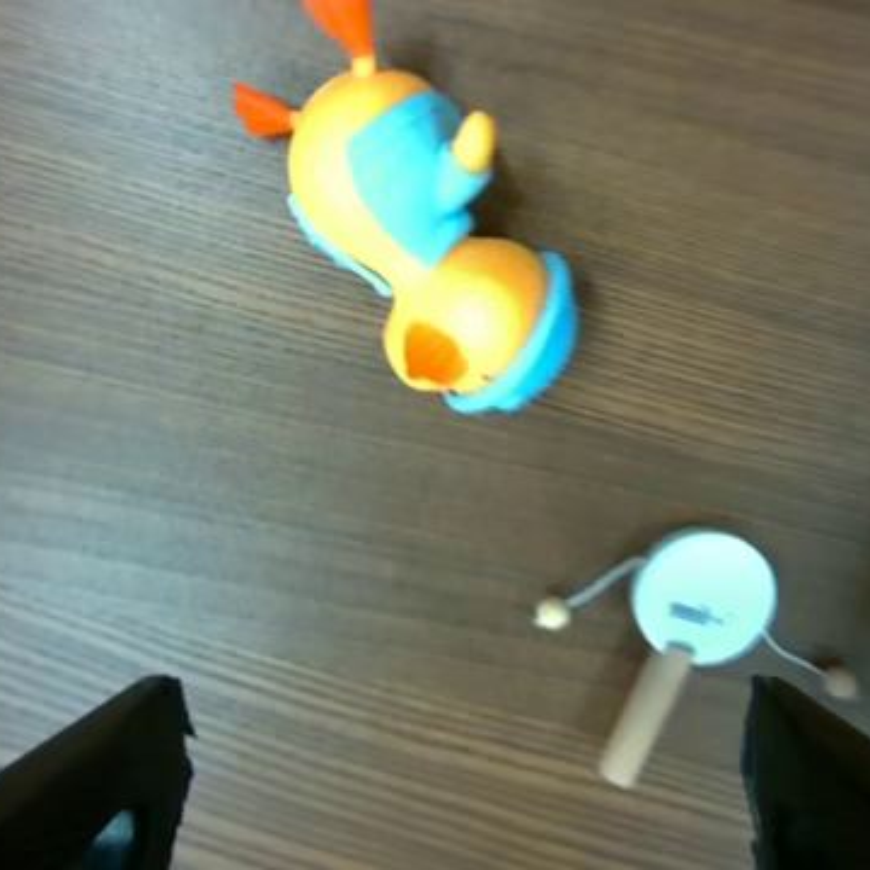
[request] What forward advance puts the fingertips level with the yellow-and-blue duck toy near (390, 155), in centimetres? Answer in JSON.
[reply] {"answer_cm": 14.2}
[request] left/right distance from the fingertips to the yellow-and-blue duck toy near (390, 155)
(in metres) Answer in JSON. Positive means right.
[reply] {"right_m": -0.020}
